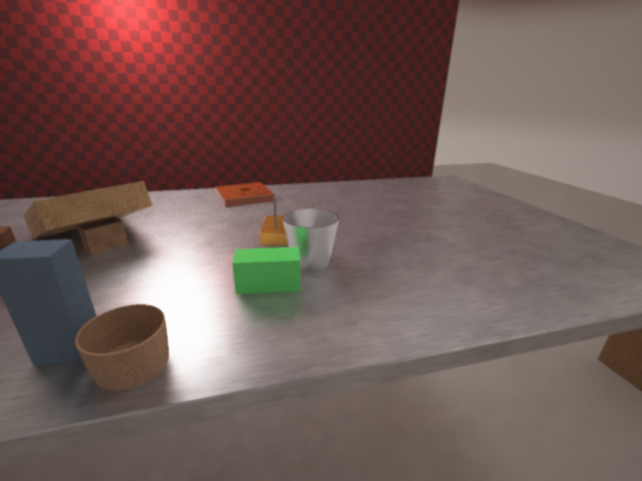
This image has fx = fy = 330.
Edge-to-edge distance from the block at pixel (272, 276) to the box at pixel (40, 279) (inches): 6 in
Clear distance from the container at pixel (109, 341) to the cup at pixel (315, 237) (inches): 8 in
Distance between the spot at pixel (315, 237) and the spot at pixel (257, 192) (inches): 15 in
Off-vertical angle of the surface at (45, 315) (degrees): 0°
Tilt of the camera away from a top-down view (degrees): 65°
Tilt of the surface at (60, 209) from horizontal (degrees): 69°
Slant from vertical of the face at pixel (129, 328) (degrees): 5°
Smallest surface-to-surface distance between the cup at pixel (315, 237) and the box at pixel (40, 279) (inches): 10 in
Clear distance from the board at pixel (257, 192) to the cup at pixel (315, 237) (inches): 11 in
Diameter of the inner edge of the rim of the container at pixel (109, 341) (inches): 3 in
